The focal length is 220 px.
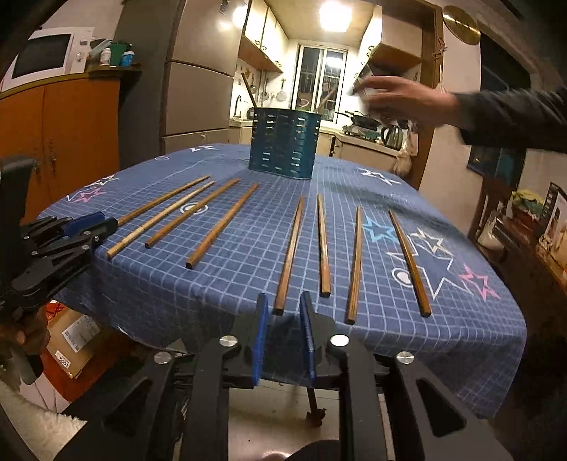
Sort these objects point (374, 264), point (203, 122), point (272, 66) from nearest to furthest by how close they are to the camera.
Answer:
point (374, 264) → point (203, 122) → point (272, 66)

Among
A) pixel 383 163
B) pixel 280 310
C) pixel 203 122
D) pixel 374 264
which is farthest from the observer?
pixel 383 163

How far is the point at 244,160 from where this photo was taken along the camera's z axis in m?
0.541

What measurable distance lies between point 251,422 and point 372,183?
86.5cm

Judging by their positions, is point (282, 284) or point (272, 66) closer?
point (282, 284)

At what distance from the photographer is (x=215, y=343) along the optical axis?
0.223 feet

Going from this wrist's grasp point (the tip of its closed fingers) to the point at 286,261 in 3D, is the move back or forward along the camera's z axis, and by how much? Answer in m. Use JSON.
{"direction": "forward", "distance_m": 0.056}

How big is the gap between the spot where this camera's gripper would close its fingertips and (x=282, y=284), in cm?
2.9

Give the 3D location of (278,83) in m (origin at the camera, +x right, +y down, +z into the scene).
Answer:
(-0.061, -2.521, 2.812)

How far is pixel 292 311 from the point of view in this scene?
142mm

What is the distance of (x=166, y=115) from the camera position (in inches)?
28.00

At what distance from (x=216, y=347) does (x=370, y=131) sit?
2.302 m

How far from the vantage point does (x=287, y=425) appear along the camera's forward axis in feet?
1.889

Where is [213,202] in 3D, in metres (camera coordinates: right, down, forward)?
(-0.094, -0.053, 0.284)

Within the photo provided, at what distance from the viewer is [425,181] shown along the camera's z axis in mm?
1212

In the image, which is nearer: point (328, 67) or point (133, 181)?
point (133, 181)

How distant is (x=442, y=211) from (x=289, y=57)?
316.8cm

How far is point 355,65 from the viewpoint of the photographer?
8.126 feet

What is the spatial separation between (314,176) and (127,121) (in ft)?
3.272

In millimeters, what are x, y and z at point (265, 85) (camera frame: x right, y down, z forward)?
(-265, -2500, 2838)

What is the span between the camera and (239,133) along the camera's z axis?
1.609m

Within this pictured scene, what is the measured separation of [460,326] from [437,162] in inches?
57.91

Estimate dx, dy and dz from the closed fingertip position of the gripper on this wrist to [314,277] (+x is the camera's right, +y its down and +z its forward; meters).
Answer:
(0.025, -0.007, 0.048)

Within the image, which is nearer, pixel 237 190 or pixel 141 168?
pixel 237 190

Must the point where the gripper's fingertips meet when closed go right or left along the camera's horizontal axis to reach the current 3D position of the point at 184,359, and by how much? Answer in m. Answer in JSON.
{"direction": "left", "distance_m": 0.035}

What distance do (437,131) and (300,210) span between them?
1419 mm

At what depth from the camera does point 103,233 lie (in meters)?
0.167
